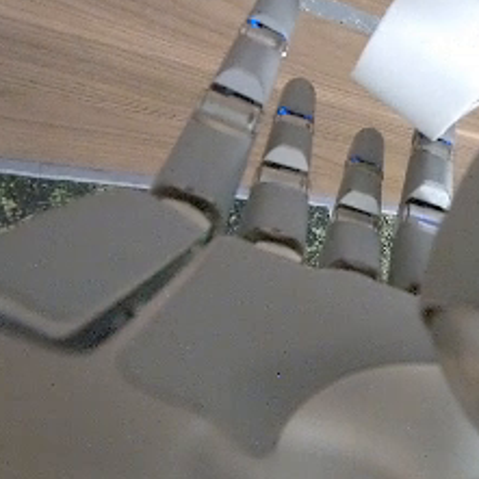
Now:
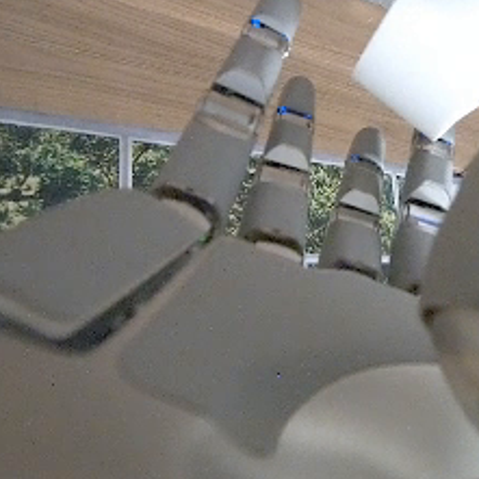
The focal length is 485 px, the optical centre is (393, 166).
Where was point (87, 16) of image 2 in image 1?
[144, 75]
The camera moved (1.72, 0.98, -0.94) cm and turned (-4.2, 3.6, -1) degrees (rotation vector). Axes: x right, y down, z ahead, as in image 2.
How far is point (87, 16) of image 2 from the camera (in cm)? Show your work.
Same point in image 1: (144, 75)
Lens distortion: small, but non-square pixels can throw off triangulation
Depth ≈ 39.5 cm
